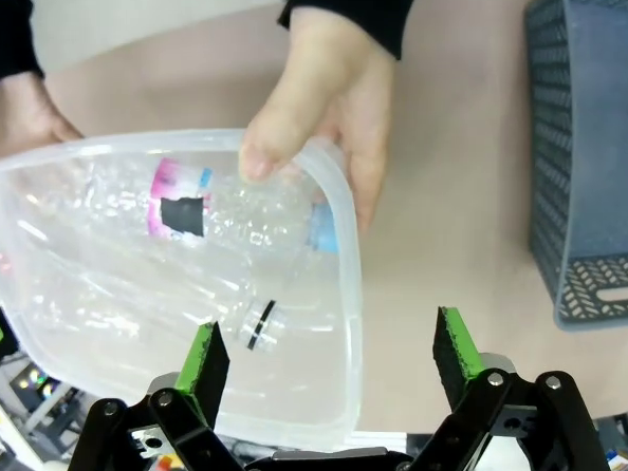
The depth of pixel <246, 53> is 37.4 cm.
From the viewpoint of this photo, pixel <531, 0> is 28.8 cm away.
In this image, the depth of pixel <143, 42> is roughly 39.1 cm.
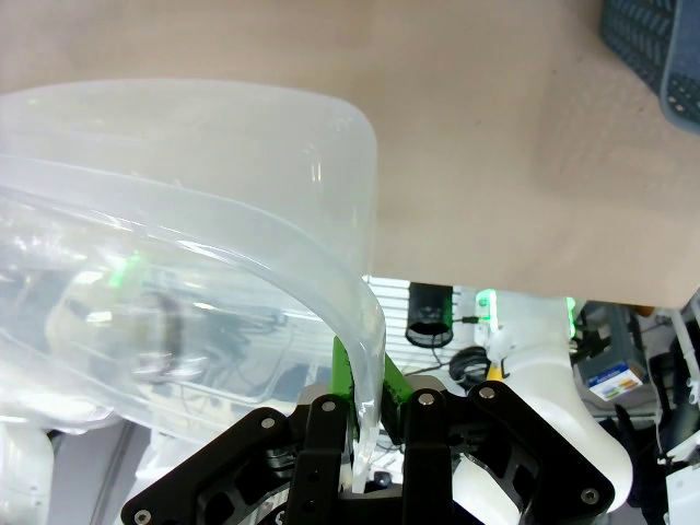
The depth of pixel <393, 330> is 70.1 cm.
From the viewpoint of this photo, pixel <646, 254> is 38.3 cm away.
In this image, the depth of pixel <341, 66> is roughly 30.8 cm.
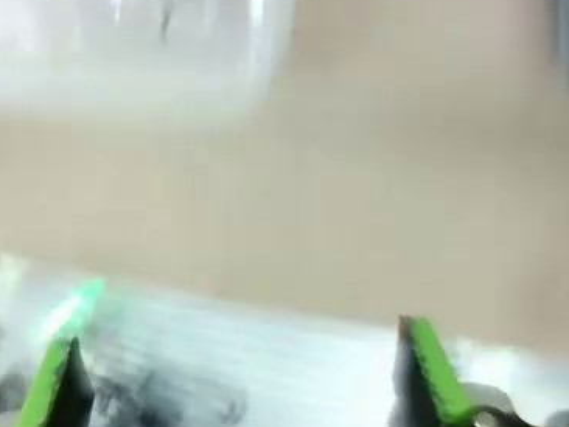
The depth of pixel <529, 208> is 48.3 cm.
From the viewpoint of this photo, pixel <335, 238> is 56.1 cm away.
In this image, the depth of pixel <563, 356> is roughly 51.3 cm.
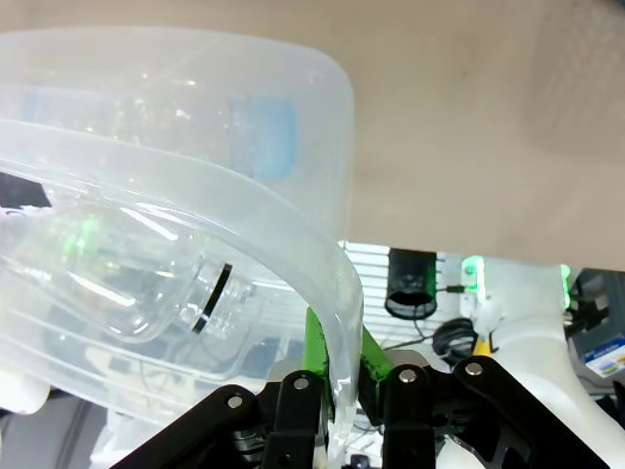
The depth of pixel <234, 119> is 35.7 cm.
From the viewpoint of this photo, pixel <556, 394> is 44.6 cm away.
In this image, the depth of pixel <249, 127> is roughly 35.8 cm.
